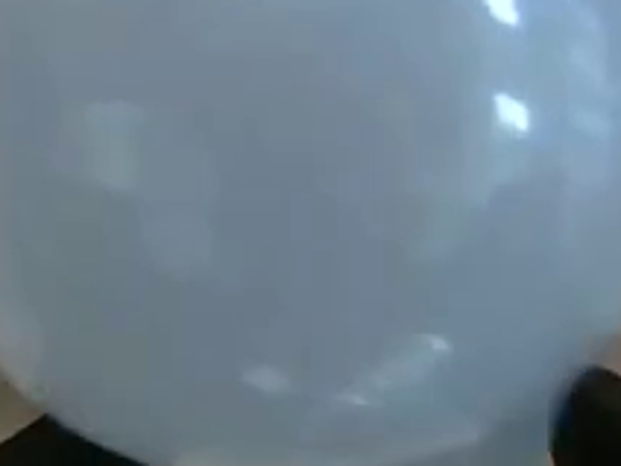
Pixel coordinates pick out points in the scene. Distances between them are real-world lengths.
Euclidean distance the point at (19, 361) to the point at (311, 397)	1 inch
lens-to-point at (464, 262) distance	3 inches
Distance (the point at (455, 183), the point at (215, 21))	1 inch
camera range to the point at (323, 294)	3 inches
